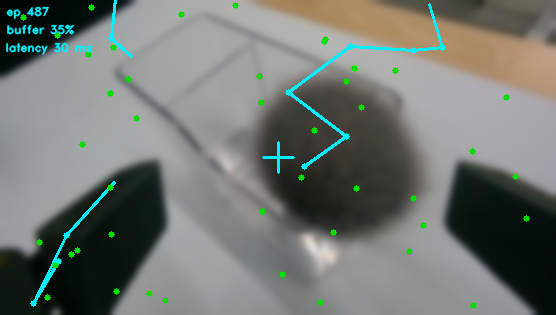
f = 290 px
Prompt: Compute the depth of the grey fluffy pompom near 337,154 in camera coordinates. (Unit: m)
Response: Roughly 0.043 m.

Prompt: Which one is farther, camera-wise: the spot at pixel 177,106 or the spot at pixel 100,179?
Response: The spot at pixel 100,179 is deeper.

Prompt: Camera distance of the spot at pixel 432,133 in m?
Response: The camera is 0.213 m from the spot at pixel 432,133.

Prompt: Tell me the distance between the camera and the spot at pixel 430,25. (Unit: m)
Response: The spot at pixel 430,25 sits about 0.319 m away.

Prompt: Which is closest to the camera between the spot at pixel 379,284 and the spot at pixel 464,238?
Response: The spot at pixel 464,238 is in front.

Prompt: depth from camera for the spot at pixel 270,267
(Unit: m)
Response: Somewhere near 0.176 m.

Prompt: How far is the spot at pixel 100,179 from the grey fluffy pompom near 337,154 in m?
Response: Just about 0.253 m.

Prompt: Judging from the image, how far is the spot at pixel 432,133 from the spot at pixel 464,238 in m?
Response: Roughly 0.146 m in a straight line.

